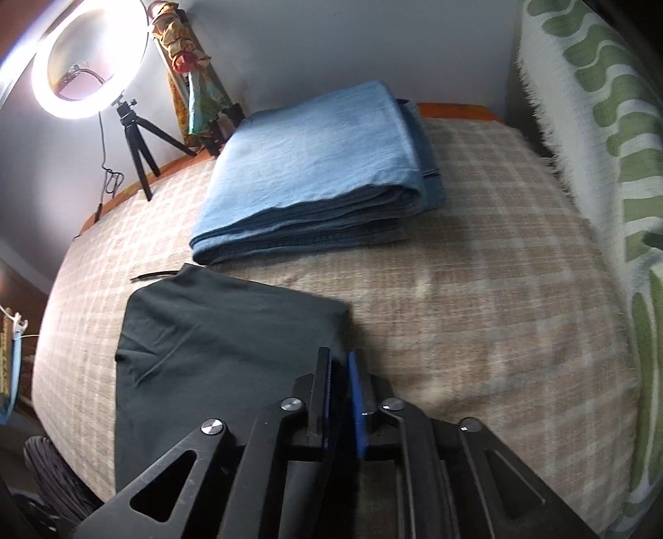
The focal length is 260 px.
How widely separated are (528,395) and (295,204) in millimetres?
234

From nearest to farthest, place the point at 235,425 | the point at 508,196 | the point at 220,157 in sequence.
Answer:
the point at 235,425
the point at 508,196
the point at 220,157

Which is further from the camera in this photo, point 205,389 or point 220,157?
point 220,157

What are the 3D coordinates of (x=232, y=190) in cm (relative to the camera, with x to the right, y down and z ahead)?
(-11.0, -10.4, 24.8)

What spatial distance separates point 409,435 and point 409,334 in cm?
11.7

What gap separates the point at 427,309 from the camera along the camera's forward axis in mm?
180

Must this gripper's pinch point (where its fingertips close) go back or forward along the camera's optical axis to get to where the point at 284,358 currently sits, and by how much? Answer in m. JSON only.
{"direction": "forward", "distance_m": 0.026}

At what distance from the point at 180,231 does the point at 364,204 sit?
0.813ft

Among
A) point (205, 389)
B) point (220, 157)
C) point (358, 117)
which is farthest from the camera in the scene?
point (220, 157)

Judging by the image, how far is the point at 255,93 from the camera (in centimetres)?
34.8

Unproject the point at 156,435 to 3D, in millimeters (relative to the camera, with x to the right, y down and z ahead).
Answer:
(-146, 122, 145)

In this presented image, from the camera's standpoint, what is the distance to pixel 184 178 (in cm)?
36.7

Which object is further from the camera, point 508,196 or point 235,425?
point 508,196

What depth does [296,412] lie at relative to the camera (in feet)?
0.236

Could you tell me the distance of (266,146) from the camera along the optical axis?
10.68 inches

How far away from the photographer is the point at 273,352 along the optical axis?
15.8cm

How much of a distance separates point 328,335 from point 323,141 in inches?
8.11

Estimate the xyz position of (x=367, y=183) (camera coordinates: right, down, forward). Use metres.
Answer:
(0.025, -0.077, 0.179)

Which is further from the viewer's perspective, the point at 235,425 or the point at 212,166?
the point at 212,166

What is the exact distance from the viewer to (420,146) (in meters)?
0.228

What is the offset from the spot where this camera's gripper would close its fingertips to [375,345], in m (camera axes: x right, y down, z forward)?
(0.028, 0.004, 0.047)

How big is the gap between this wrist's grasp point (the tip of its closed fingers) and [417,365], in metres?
0.067

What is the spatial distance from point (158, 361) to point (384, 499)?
197mm

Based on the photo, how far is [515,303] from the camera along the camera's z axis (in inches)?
6.53

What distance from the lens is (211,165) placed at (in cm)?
36.1

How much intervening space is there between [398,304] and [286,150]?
208mm

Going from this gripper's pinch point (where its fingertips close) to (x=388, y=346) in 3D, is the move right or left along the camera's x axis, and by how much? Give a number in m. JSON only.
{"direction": "right", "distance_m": 0.037}
